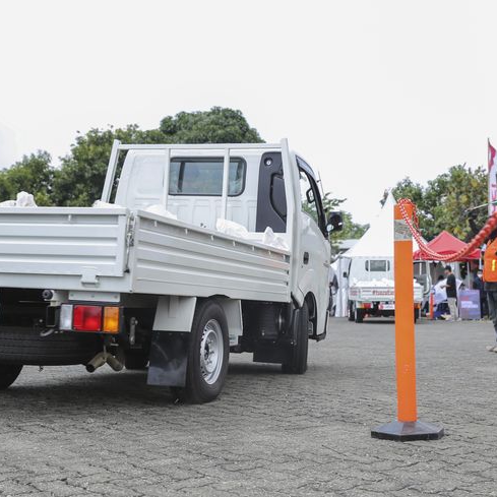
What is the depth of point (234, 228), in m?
8.117
